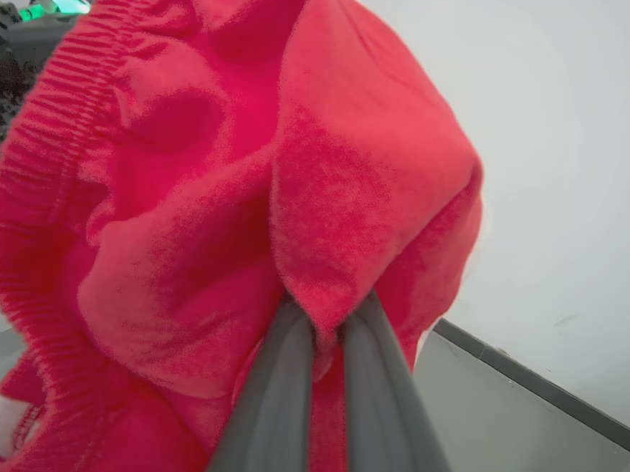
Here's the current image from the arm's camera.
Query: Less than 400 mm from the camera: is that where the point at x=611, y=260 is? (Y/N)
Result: N
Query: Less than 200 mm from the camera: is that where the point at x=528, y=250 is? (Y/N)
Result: N
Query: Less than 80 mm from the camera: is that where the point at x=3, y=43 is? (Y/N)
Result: N
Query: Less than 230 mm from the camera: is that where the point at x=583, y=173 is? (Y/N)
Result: N
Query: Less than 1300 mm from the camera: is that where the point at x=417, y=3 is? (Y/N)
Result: Y
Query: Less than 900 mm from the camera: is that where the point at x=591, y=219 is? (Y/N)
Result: Y
